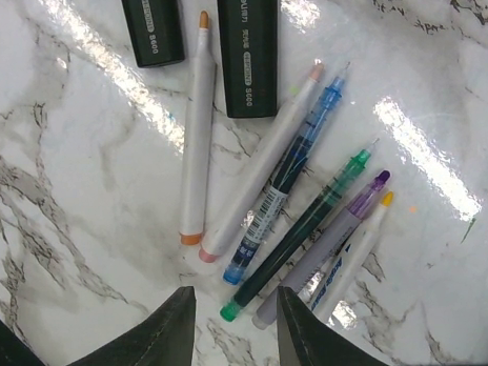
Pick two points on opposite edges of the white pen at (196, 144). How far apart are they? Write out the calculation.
Actual size ≈ 11.1 cm
Edges: (190, 244), (206, 13)
Size in the image = √((206 − 190)² + (244 − 13)²) = 232 px
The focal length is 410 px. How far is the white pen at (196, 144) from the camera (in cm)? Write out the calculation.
Distance = focal length × actual size ÷ size in the image = 410 × 11.1 ÷ 232 = 19.6 cm
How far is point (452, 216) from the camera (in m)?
0.201
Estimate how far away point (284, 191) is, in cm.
20.3
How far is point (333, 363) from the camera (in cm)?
7.9
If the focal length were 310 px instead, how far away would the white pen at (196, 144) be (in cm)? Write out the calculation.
Distance = focal length × actual size ÷ size in the image = 310 × 11.1 ÷ 232 = 14.8 cm
